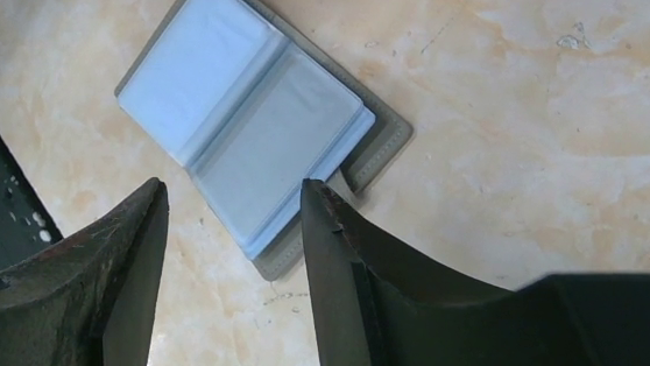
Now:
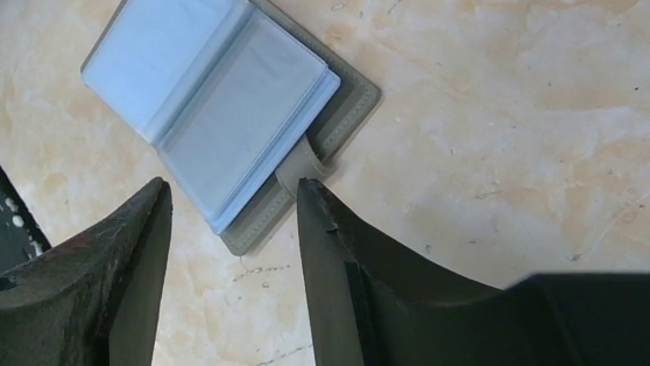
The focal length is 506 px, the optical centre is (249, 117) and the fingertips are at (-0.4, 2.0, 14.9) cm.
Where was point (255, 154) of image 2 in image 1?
[290, 184]
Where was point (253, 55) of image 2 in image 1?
[289, 87]
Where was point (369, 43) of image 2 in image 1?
[402, 81]
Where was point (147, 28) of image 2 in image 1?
[184, 56]
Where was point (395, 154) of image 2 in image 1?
[426, 189]
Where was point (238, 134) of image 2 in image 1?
[272, 163]
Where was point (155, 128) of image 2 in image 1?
[188, 152]
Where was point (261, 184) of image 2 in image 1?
[295, 213]
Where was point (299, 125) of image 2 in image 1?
[335, 158]
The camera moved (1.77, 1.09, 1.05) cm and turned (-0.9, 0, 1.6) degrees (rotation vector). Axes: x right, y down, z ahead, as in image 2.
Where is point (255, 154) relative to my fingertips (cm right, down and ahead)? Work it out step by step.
Match in image 1: (290, 184)
Lens distortion: small
Without the rotation = (290, 184) rotated by (0.9, 0, -1.6) degrees = (292, 175)
Shift in x = 292 - 255 = 37 px
Pixels from centre = 292 - 249 = 43 px
Depth = (focal length × move right - pixels from centre × move ahead) / shift = (506 × 1.77 - 43 × 1.05) / 37 = (895.62 - 45.15) / 37 = 850.47 / 37 = 23.0 cm
Right of the camera = (x - centre x) × depth / focal length = (255 - 249) × 23.0 / 506 = 0.3 cm
Down from the camera = (y - centre y) × depth / focal length = (154 - 117) × 23.0 / 506 = 1.7 cm
Offset = (right, down, depth) - fingertips = (0.3, 1.7, 23.0) - (-0.4, 2.0, 14.9) = (0.7, -0.3, 8.1) cm
Between the fingers? no
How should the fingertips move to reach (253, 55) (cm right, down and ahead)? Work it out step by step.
Match in image 1: (289, 87)
Lens distortion: small
Without the rotation = (289, 87) rotated by (0.9, 0, -1.6) degrees = (288, 78)
Shift in x = 288 - 253 = 35 px
Pixels from centre = 288 - 249 = 39 px
Depth = (focal length × move right - pixels from centre × move ahead) / shift = (506 × 1.77 - 39 × 1.05) / 35 = (895.62 - 40.95) / 35 = 854.67 / 35 = 24.4 cm
Right of the camera = (x - centre x) × depth / focal length = (253 - 249) × 24.4 / 506 = 0.2 cm
Down from the camera = (y - centre y) × depth / focal length = (55 - 117) × 24.4 / 506 = -3.0 cm
Offset = (right, down, depth) - fingertips = (0.2, -3.0, 24.4) - (-0.4, 2.0, 14.9) = (0.6, -5.0, 9.5) cm
Between the fingers? no
